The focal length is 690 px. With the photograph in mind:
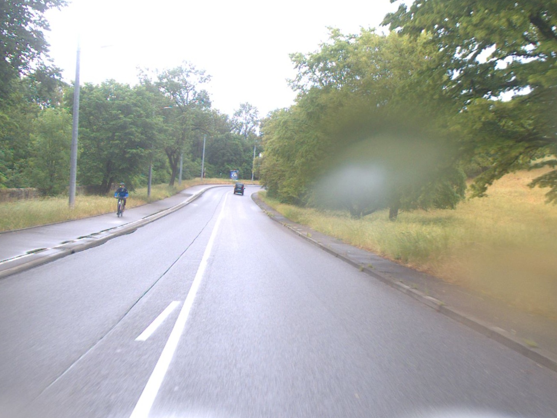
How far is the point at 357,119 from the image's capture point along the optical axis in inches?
1747

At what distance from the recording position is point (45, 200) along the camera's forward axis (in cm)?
4005

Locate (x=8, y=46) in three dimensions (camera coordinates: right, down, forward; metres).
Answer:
(-9.97, -5.72, 26.03)

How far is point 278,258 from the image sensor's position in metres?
19.0

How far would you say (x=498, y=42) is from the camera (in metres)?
13.3

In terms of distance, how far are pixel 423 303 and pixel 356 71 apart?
3663 cm

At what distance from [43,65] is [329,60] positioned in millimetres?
22425

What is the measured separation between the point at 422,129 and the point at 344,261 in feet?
14.2

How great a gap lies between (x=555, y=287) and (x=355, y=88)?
1472 inches

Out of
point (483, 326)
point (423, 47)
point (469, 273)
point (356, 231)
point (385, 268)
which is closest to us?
point (483, 326)

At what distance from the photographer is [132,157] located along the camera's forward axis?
59.6 metres

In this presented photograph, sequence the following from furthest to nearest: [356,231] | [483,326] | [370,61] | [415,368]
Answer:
1. [370,61]
2. [356,231]
3. [483,326]
4. [415,368]

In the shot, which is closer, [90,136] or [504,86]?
[504,86]

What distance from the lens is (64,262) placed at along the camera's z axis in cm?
1751

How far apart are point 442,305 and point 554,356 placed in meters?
3.56

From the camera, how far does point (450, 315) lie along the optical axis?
9731 mm

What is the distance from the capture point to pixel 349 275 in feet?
49.9

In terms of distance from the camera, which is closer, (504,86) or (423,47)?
(504,86)

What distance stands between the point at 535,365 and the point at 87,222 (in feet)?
91.6

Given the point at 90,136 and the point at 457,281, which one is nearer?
the point at 457,281

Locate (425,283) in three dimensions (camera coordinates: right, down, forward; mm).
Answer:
(2827, 1359, 13173)

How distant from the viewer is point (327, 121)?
45983 mm

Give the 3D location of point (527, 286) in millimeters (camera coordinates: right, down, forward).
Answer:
(3733, 1108, 10190)
